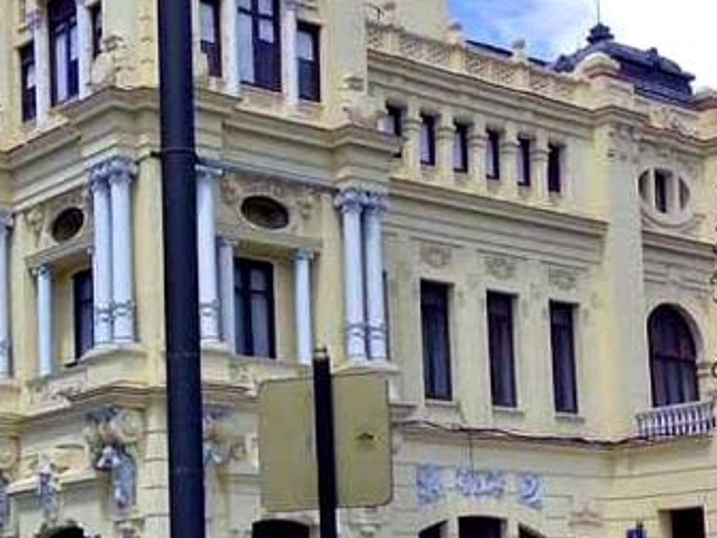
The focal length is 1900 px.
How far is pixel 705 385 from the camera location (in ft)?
150

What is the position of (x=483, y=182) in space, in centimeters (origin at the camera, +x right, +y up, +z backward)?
(270, 188, -4184)

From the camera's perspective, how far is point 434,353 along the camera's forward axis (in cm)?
4001

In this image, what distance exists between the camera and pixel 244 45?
118 ft

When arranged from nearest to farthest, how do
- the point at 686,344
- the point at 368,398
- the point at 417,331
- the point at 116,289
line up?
the point at 368,398 → the point at 116,289 → the point at 417,331 → the point at 686,344

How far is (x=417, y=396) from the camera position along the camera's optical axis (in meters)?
38.7

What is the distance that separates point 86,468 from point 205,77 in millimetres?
7423

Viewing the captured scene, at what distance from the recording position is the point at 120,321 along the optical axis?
33.0 m

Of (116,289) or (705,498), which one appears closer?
(116,289)

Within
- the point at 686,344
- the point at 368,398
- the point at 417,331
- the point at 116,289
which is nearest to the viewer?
the point at 368,398

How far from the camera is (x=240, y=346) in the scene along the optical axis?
35.2 m

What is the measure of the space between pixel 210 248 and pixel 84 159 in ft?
9.89

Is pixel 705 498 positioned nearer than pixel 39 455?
No

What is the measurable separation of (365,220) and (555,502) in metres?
8.52

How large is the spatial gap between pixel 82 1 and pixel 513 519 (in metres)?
14.0

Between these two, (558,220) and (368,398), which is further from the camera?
(558,220)

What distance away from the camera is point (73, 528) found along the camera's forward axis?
33.9m

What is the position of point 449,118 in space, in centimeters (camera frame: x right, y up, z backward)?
(194, 325, -4141)

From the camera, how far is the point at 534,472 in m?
40.8

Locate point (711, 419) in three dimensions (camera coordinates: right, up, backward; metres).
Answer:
(7.42, -3.18, -40.94)

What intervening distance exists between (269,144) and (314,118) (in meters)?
1.59

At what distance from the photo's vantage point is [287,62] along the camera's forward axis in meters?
36.5

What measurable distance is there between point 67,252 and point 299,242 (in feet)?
14.3
